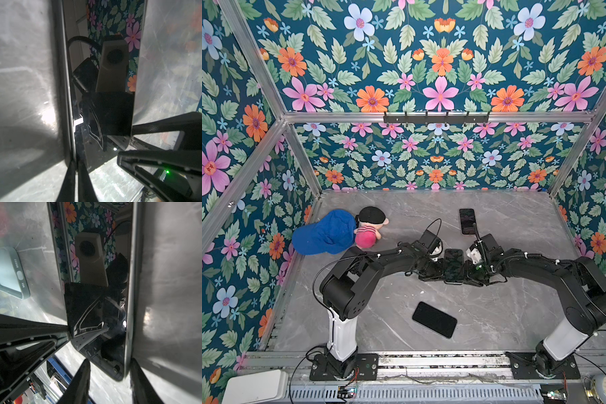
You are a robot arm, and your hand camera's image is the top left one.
Between the spot at <150, 131> and the spot at <194, 12>, how far is it?
A: 0.030 meters
B: 0.056 meters
C: 0.195 meters
D: 0.104 meters
Answer: C
Between the spot at <156, 73> and the spot at <150, 75>, how far is it? Use m.
Answer: 0.016 meters
Between the spot at <173, 31> and the spot at <189, 53>, how far is it?
A: 0.101 meters
B: 0.207 meters
Answer: A
I'm trying to tell which is farther from the camera, the spot at <183, 97> or the spot at <150, 131>.
A: the spot at <183, 97>
B: the spot at <150, 131>
Answer: A
